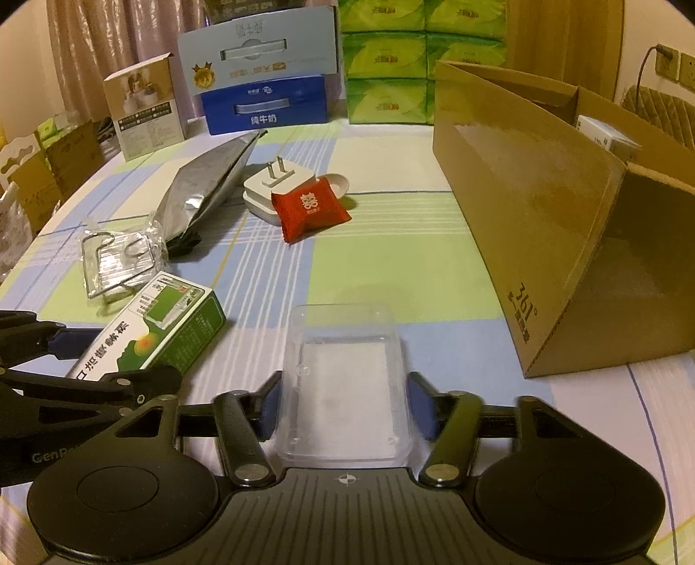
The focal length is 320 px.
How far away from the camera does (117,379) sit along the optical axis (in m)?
0.12

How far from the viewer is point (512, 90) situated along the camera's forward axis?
11.87 inches

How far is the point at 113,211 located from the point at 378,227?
358 mm

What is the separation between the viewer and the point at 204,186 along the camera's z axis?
265 mm

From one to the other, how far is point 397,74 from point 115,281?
0.47 metres

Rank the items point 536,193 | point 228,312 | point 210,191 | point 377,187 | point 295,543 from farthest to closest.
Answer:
point 377,187 → point 210,191 → point 228,312 → point 536,193 → point 295,543

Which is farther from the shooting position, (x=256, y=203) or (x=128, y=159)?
(x=128, y=159)

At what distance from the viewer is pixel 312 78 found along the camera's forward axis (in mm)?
433

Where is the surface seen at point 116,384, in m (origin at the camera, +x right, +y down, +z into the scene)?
(-0.097, 0.035, 0.108)

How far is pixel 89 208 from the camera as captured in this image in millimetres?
367

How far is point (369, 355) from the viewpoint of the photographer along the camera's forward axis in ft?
0.54

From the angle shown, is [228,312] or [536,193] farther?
[228,312]

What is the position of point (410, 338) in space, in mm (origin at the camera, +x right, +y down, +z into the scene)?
(37, 22, 190)

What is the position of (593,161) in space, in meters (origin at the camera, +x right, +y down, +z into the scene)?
(0.092, -0.052, 0.087)

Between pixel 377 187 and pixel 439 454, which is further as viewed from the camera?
pixel 377 187

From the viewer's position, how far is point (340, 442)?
0.13 m

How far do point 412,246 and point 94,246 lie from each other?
0.882 feet

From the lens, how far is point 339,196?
286mm

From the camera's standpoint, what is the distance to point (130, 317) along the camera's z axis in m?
0.17

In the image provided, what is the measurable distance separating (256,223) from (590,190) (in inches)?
10.58

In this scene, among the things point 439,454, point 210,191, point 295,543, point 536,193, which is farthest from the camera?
point 210,191

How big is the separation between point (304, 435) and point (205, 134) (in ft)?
1.93

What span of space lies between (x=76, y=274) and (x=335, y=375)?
31.0cm
